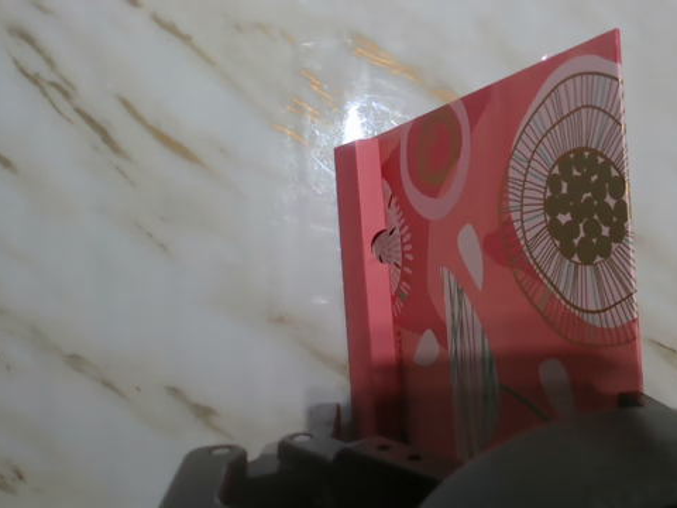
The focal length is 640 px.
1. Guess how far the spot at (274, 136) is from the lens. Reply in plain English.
The scene depth at the spot at (274, 136) is 43cm.
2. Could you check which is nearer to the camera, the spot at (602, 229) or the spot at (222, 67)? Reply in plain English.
The nearer to the camera, of the spot at (602, 229) and the spot at (222, 67), is the spot at (602, 229).
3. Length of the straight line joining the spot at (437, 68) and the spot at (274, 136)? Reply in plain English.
The distance of the spot at (437, 68) from the spot at (274, 136) is about 12cm.
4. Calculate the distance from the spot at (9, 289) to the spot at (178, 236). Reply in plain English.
The distance from the spot at (9, 289) to the spot at (178, 236) is 12cm.
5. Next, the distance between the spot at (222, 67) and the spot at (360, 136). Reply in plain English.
The distance from the spot at (222, 67) to the spot at (360, 136) is 10cm.
